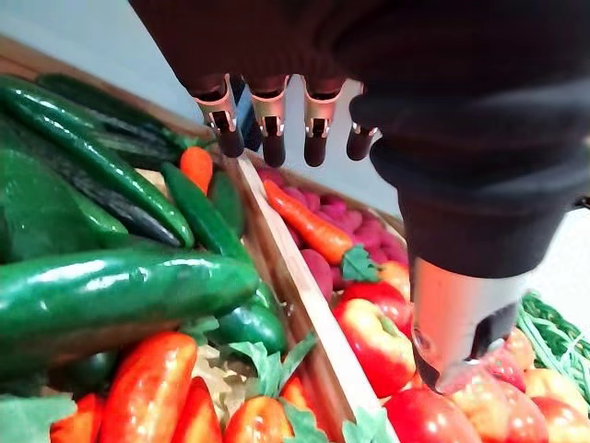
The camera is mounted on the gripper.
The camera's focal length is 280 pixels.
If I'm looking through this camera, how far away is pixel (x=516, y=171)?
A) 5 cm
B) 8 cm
A

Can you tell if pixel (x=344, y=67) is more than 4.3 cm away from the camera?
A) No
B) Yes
B

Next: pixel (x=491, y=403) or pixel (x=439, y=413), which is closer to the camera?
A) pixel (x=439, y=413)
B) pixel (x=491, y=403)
A

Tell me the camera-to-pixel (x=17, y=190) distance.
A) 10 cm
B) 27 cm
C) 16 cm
C

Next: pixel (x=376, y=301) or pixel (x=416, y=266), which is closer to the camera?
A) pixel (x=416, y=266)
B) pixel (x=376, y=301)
A

